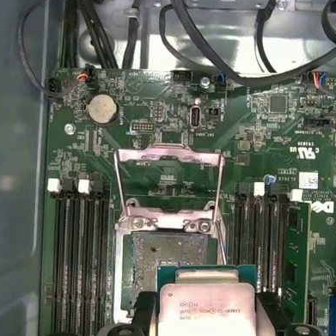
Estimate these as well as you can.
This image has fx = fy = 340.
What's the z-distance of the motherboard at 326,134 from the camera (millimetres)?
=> Approximately 232 mm
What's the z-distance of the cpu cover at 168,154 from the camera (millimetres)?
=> Approximately 237 mm
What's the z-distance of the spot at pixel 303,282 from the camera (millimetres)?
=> Approximately 198 mm
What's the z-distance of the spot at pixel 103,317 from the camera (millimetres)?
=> Approximately 237 mm
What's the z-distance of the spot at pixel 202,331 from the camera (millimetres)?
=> Approximately 148 mm
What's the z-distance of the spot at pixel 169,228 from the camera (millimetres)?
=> Approximately 233 mm
